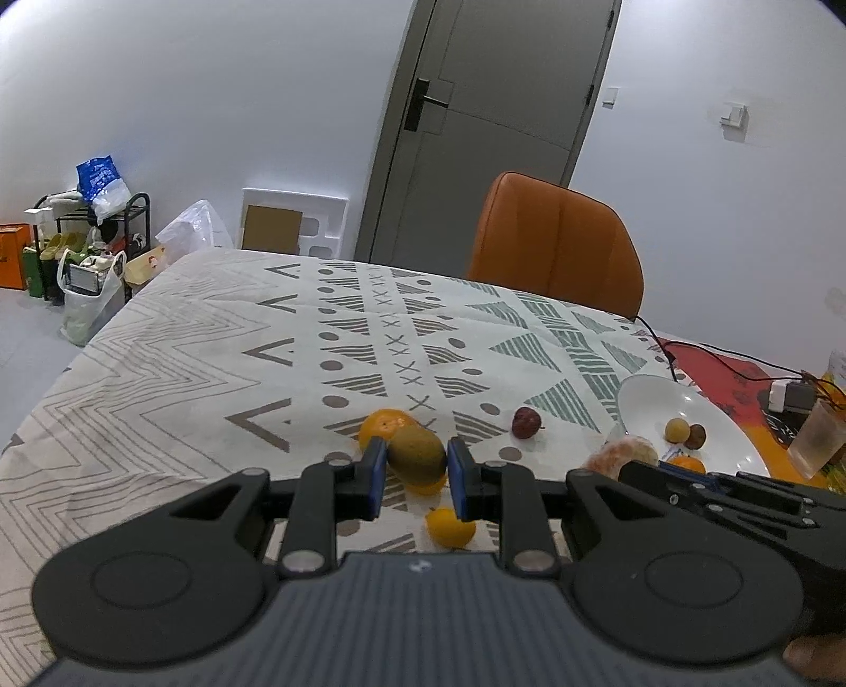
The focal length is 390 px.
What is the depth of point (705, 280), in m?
0.94
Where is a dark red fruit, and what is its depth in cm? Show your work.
Pixel: (526, 421)
Edge pixels: (513, 435), (536, 411)
Span in pixels = sqrt((536 - 513)**2 + (435 - 411)**2) = 33 px
Actual span ~ 2.6 cm
Depth = focal length * actual span / span in pixels = 390 * 2.6 / 33 = 30.7 cm
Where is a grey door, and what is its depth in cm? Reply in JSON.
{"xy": [476, 117], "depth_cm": 145.8}
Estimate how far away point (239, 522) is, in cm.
6.8
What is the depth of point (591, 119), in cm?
147.6
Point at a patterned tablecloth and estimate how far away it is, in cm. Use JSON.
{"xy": [212, 339], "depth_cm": 30.8}
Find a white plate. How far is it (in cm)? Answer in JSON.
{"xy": [730, 449], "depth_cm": 31.9}
